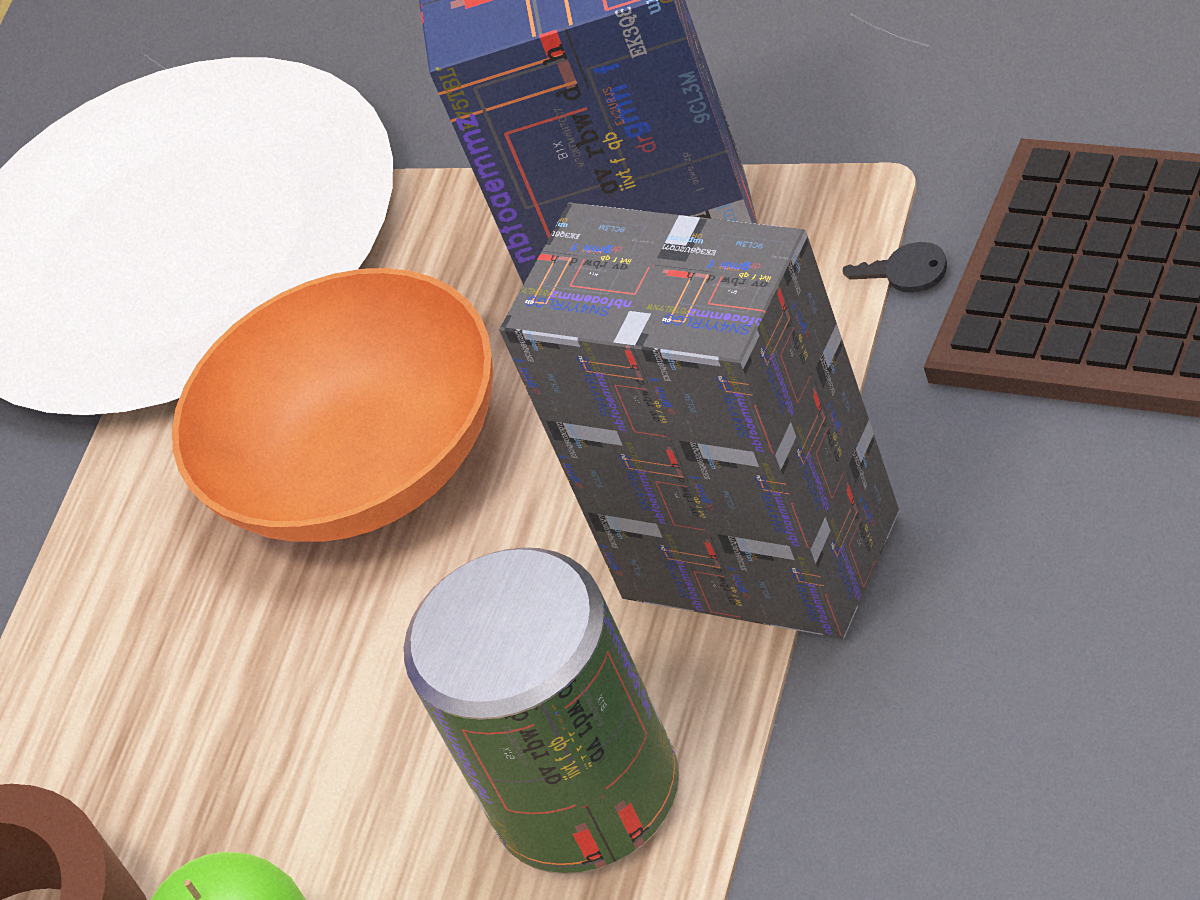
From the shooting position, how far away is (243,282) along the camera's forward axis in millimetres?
1371

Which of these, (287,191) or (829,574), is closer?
(829,574)

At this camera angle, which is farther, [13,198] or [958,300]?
[13,198]

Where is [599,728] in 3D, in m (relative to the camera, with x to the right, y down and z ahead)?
(0.000, 0.098, 1.059)

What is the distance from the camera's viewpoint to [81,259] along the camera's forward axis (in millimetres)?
1414

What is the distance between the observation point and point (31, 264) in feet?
4.653

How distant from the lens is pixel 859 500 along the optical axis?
1.143 m

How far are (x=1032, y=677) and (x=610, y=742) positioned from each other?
166 mm

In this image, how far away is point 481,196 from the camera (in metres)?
1.369

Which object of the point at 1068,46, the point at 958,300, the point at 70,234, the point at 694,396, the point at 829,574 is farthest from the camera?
the point at 70,234

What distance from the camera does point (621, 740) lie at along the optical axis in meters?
1.072

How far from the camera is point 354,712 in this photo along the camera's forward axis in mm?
1194

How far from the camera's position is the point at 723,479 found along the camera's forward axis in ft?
3.587

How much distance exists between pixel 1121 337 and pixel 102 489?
447 mm

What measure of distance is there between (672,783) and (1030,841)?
0.135m

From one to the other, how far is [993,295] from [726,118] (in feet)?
0.634

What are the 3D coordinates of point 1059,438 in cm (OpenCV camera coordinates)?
(18.1, -0.5, 118.6)

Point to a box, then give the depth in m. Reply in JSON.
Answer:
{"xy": [705, 414], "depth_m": 1.065}

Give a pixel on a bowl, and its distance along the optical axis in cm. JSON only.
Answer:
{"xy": [335, 405], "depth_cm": 130.2}
